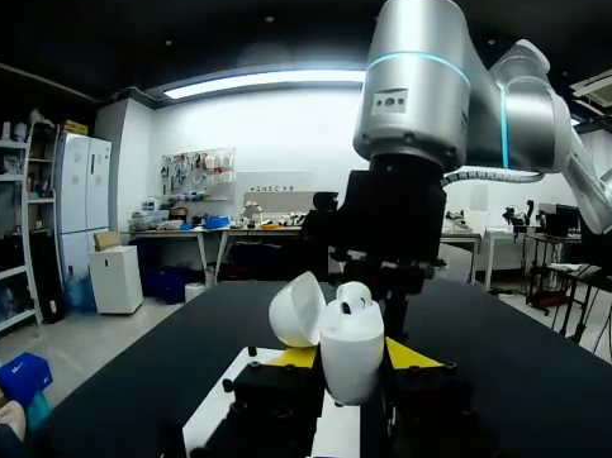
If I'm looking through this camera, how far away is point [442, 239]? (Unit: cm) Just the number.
211.0
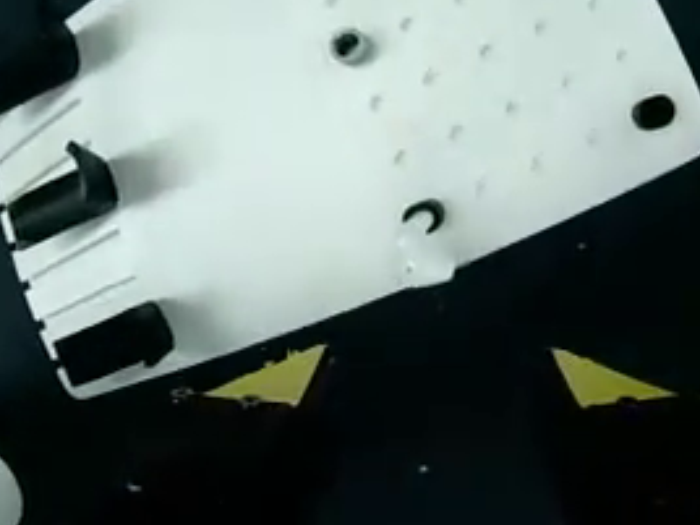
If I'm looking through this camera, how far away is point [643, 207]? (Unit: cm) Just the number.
16.4
